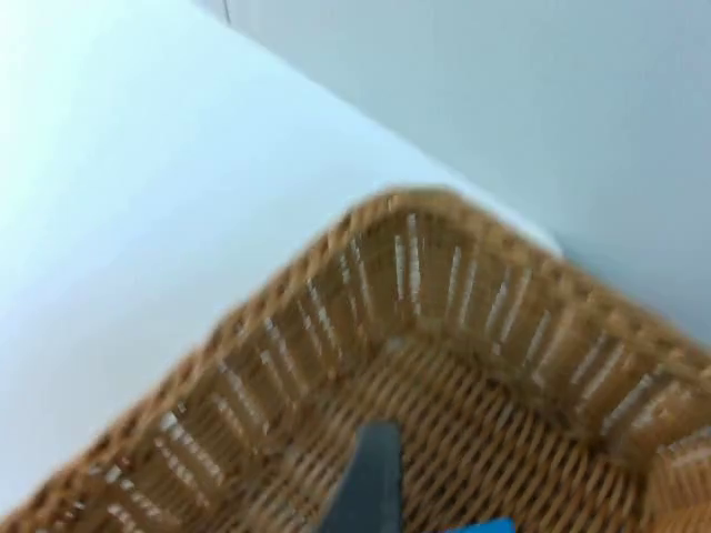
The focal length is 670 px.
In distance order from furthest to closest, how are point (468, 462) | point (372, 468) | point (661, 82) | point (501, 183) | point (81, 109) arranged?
point (81, 109) → point (501, 183) → point (468, 462) → point (661, 82) → point (372, 468)

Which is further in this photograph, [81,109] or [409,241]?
[81,109]

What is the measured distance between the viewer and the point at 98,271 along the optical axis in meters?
0.359

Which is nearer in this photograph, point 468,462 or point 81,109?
point 468,462

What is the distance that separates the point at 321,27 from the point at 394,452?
0.343 meters

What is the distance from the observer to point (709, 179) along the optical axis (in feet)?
0.909

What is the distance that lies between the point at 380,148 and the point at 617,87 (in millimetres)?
154

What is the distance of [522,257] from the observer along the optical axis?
0.903 ft

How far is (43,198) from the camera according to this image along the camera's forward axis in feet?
1.270

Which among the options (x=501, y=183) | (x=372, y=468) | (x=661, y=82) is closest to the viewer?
(x=372, y=468)

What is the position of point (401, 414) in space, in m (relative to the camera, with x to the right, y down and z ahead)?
(0.021, 0.057, 0.299)

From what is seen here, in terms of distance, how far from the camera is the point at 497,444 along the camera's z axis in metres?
0.292

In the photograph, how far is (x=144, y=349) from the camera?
1.094ft

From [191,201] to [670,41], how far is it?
0.250 m

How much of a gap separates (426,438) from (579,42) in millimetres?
177

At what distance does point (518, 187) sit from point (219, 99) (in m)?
0.196

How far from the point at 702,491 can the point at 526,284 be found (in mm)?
100

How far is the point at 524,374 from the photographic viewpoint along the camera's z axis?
11.76 inches

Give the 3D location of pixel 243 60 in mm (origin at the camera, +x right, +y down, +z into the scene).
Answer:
(-73, -149, 450)

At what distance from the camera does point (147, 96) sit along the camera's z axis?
1.417 feet

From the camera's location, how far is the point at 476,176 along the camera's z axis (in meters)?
0.380

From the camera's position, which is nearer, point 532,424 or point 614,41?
point 614,41

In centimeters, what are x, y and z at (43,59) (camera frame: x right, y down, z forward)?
(-20.6, -15.1, 45.4)
